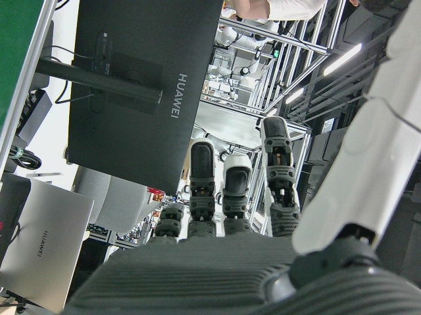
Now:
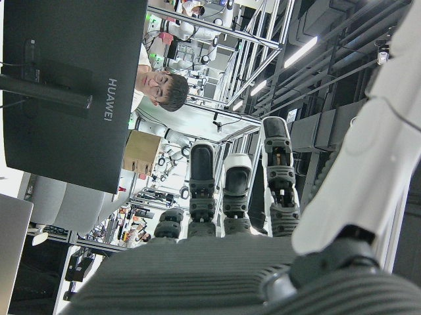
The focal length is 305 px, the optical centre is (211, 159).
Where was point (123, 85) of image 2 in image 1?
[192, 81]
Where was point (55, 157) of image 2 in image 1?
[117, 154]
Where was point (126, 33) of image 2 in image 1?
[201, 26]
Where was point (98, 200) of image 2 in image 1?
[138, 201]
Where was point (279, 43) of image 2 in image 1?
[327, 48]
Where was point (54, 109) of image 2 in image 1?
[121, 105]
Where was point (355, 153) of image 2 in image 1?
on the gripper
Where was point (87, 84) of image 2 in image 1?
[157, 80]
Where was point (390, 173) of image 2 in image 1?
moved
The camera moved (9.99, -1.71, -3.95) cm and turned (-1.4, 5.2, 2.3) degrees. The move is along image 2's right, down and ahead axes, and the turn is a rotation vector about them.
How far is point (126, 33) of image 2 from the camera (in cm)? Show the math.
In image 1: (201, 26)
Lens distortion: small
Without the rotation = (201, 26) rotated by (1.4, -5.2, -2.3) degrees = (167, 17)
Parallax in x = 167 - 126 = 41 px
Pixels from centre = 167 - 211 = -44 px
Depth = (focal length · move right - pixels from centre · move ahead) / parallax = (305 · 9.99 - (-44) · (-3.95)) / 41 = (3046.95 - 173.8) / 41 = 2873.15 / 41 = 70.1 cm
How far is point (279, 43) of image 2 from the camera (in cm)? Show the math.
In image 1: (327, 48)
Lens distortion: small
Without the rotation = (327, 48) rotated by (1.4, -5.2, -2.3) degrees = (293, 39)
Parallax in x = 293 - 279 = 14 px
Pixels from centre = 293 - 211 = 82 px
Depth = (focal length · move right - pixels from centre · move ahead) / parallax = (305 · 9.99 - 82 · (-3.95)) / 14 = (3046.95 - (-323.9)) / 14 = 3370.85 / 14 = 240.8 cm
